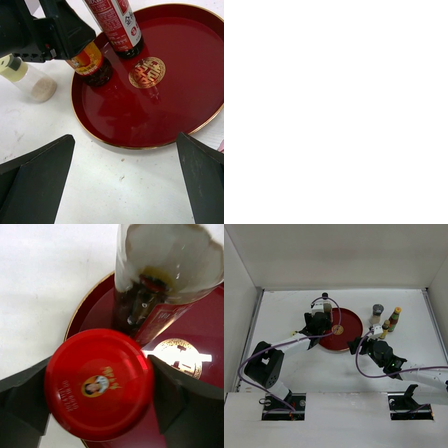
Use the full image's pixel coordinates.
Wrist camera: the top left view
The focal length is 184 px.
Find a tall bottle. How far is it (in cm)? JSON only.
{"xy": [118, 28], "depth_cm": 30.1}
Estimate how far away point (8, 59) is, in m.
0.34
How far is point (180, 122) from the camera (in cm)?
27.6
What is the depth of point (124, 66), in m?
0.36
